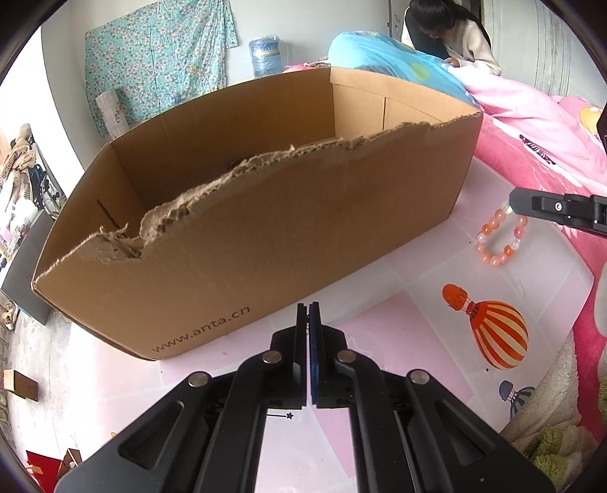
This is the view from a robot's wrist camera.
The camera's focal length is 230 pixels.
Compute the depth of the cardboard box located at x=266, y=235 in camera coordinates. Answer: about 101 mm
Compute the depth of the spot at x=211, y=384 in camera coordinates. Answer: about 62 mm
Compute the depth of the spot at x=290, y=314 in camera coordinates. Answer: about 156 mm
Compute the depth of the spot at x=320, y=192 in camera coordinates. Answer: about 97 mm
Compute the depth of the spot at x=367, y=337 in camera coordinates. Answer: about 141 mm
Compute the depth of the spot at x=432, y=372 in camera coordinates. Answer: about 119 mm
